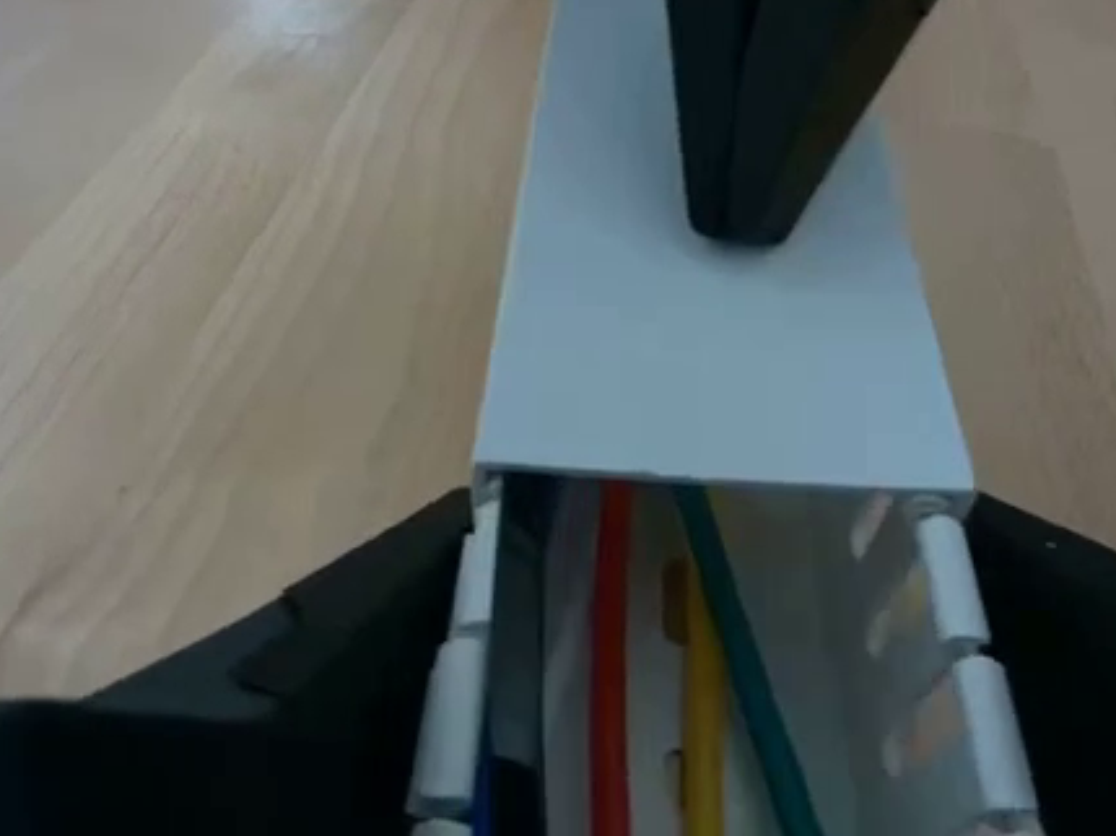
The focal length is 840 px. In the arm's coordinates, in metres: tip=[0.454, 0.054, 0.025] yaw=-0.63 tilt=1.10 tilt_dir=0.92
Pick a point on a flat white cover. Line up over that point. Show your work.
Flat white cover: at (717, 331)
Going straight down, the gripper lands at: (724, 525)
Gap right in the image ≈ -0.003 m
Gap up in the image ≈ 0.006 m
Image right, in the arm's axes = (cos(yaw), sin(yaw)) = (cos(-0.63), sin(-0.63)) = (0.808, -0.589)
Image up, in the arm's axes = (-sin(yaw), cos(yaw)) = (0.589, 0.808)
Move = gap right × image right + gap up × image up = -0.003 × (0.808, -0.589) + 0.006 × (0.589, 0.808) = (0.001, 0.007) m
Goal = tip + move = (0.454, 0.054) + (0.001, 0.007) = (0.455, 0.061) m
Length of the move = √(0.001² + 0.007²) = 0.007 m
Lined up already (within 0.02 m)? 0.007 < 0.02, so yes
